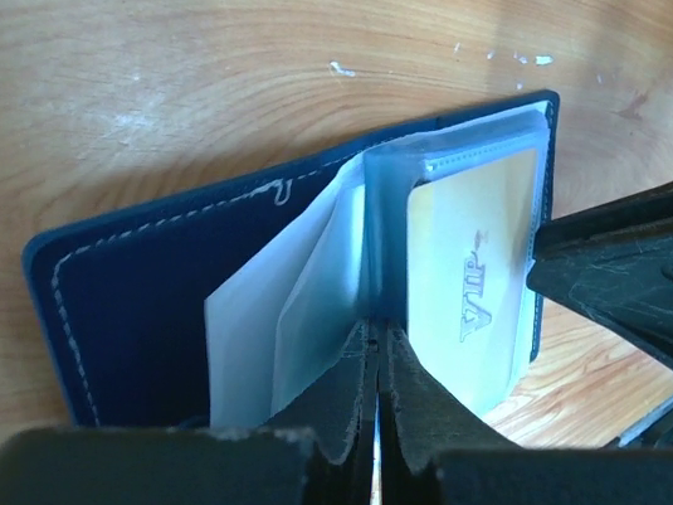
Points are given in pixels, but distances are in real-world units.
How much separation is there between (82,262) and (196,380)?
0.04 meters

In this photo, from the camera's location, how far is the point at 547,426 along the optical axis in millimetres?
262

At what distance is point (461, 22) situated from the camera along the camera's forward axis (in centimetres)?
14.0

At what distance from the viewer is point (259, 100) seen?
4.44 inches

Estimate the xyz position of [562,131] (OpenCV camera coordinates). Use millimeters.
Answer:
(80, -42, 186)

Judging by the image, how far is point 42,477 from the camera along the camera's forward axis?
32 millimetres

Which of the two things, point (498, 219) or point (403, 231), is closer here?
point (403, 231)

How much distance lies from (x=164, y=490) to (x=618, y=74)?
218 mm

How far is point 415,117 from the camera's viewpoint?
0.14m

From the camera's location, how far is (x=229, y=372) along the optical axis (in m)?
0.12

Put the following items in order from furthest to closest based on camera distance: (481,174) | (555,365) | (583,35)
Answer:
1. (555,365)
2. (583,35)
3. (481,174)

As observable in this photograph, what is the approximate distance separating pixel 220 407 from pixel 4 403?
3.9 cm

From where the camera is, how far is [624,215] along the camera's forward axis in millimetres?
151

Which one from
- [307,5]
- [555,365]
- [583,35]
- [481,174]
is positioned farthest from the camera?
[555,365]

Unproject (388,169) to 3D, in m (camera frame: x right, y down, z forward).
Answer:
(0.012, -0.019, 0.126)

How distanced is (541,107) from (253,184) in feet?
0.34

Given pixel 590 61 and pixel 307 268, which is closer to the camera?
pixel 307 268

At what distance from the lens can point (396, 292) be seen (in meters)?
0.13

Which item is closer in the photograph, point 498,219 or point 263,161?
point 263,161

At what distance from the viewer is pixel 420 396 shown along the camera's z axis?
0.09m

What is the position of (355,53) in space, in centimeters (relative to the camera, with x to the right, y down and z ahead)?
(0.4, -4.5, 12.3)

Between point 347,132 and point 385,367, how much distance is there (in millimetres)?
56

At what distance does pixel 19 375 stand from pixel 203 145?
5.3 centimetres
